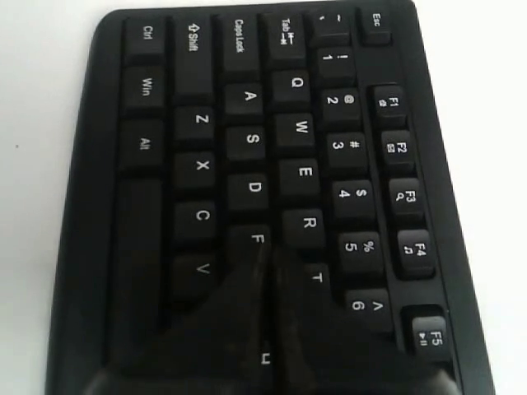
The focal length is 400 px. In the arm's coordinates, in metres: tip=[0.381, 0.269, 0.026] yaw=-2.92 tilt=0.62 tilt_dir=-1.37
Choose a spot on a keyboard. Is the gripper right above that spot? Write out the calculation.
Keyboard: at (278, 123)
Where the gripper would land: (266, 294)
Offset right in the picture ≈ 0.005 m
Offset up in the picture ≈ 0.061 m
Picture right, in the arm's axes = (cos(yaw), sin(yaw)) = (cos(-2.92), sin(-2.92)) = (-0.976, -0.220)
Picture up, in the arm's axes = (-sin(yaw), cos(yaw)) = (0.220, -0.976)
Move = offset right × picture right + offset up × picture up = 0.005 × (-0.976, -0.220) + 0.061 × (0.220, -0.976) = (0.009, -0.061) m
Target = tip + move = (0.381, 0.269) + (0.009, -0.061) = (0.390, 0.208) m
Length of the move = √(0.009² + (-0.061)²) = 0.062 m
Lined up (within 0.02 m)? 0.062 ≥ 0.02, so no
